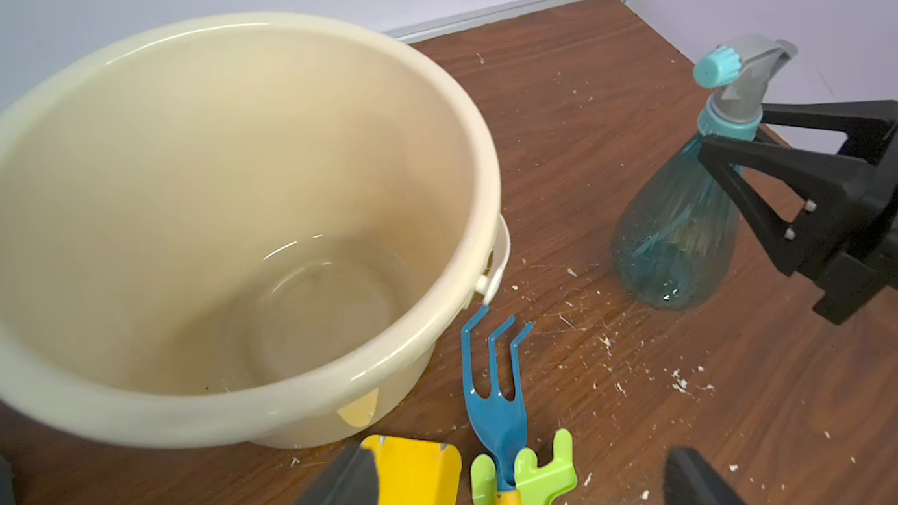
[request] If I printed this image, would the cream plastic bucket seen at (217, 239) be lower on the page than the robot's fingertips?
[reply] No.
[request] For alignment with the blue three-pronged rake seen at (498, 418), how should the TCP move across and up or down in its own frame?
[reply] Left: 1.1 centimetres; down: 17.2 centimetres.
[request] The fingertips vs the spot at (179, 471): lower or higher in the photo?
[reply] Higher.
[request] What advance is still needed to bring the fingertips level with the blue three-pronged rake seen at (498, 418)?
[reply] About 14.4 centimetres.
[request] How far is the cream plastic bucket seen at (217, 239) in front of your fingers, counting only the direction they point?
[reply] About 19.0 centimetres.
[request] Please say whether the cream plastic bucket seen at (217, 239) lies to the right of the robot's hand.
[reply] No.
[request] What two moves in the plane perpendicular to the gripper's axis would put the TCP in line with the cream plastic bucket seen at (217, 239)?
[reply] Left: 20.0 centimetres; down: 6.6 centimetres.
